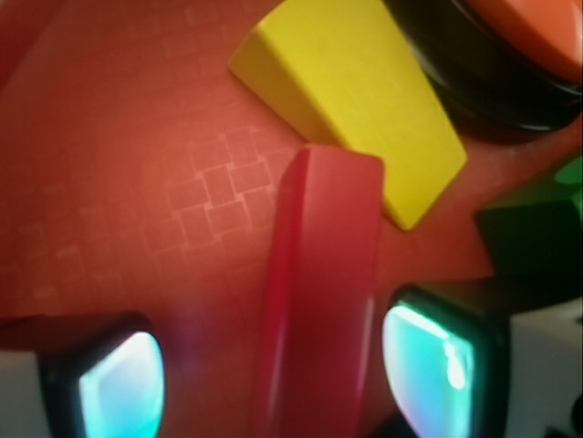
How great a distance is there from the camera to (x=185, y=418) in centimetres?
7.2

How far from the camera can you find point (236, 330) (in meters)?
0.075

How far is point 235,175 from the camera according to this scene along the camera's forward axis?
0.078 meters

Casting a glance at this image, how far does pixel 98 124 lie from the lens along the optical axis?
0.076 metres

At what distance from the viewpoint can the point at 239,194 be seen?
0.256ft

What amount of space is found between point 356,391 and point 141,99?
8.3 centimetres

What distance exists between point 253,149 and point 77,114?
0.047m

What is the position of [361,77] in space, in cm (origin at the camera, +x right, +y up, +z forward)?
(1.9, 3.3, 6.6)

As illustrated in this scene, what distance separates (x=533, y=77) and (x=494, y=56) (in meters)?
0.011

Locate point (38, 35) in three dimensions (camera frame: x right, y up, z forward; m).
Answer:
(-0.066, 0.052, 0.075)

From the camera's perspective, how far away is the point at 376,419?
0.252ft

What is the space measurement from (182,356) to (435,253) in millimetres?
72

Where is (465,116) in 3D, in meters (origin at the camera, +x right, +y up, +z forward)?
(0.051, 0.029, 0.079)

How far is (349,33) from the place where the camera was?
2.50 inches

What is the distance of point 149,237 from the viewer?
7.5cm

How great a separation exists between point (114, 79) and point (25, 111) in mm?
25

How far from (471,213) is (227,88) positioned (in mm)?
77

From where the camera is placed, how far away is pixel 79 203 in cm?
7.4
